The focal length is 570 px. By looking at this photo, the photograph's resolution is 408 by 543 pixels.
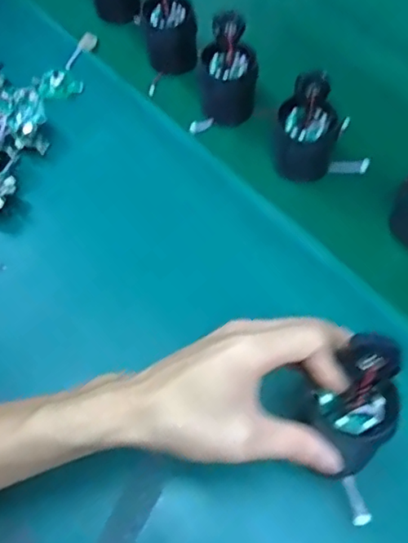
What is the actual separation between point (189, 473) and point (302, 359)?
154 mm

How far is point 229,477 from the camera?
423 mm

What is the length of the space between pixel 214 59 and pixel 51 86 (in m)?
0.175

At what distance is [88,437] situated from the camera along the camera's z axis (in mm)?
329

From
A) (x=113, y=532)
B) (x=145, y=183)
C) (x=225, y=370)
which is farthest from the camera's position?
(x=145, y=183)

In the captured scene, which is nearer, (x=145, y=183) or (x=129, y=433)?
(x=129, y=433)

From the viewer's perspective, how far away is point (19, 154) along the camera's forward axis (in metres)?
0.534

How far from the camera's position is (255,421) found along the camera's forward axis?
1.056 ft

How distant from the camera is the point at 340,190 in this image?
55.7 cm

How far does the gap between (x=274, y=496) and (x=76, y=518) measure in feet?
0.459

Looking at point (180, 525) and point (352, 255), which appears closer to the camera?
point (180, 525)

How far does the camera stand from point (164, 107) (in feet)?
1.876

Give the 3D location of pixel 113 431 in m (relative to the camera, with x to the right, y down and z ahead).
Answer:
(-0.051, 0.089, 0.328)

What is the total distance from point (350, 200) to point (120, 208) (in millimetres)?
228

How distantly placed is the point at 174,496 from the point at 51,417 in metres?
0.129

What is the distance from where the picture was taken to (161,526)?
409 millimetres

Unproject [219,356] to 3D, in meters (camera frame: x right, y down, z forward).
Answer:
(0.008, 0.046, 0.320)

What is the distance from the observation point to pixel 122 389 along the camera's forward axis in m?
0.335

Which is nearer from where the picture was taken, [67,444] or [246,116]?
[67,444]

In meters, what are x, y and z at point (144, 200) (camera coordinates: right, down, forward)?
(-0.060, -0.072, 0.561)

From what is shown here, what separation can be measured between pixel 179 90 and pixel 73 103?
11.3 centimetres

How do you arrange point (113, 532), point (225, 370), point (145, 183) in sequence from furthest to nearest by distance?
point (145, 183), point (113, 532), point (225, 370)

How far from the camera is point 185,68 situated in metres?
0.583
